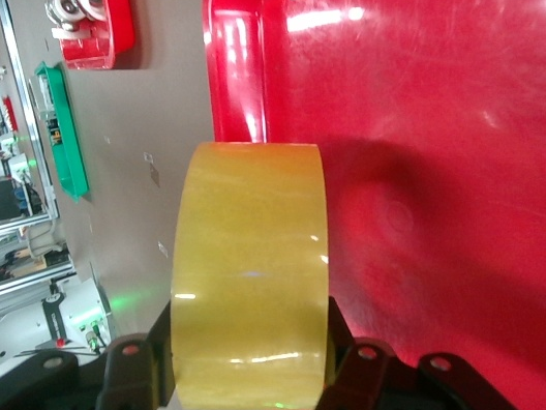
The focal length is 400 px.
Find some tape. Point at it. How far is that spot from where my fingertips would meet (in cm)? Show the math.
Where the fingertips would meet: at (257, 316), depth ≈ 16.4 cm
Tape: at (250, 256), depth ≈ 13.1 cm
Ahead = object depth − fingertip depth = 13.1 − 16.4 = -3.3 cm
Right of the fingertips ≈ 0.0 cm
Down from the fingertips ≈ -3.2 cm
Total distance = √(ahead² + right² + down²) = √((-3.3)² + 0.0² + (-3.2)²) = 4.6 cm
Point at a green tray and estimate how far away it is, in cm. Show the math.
Location: (78, 181)
Opposite edges: (45, 63), (77, 200)
Size in the image = √((77 − 45)² + (200 − 63)²) = 141 px
True size ≈ 31.5 cm
Depth = focal length × true size ÷ size in the image = 400 × 31.5 ÷ 141 = 89.4 cm
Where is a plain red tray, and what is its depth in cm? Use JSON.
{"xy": [433, 50], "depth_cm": 16.3}
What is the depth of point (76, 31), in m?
0.58
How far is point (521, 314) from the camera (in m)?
0.16
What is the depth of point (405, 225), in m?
0.20
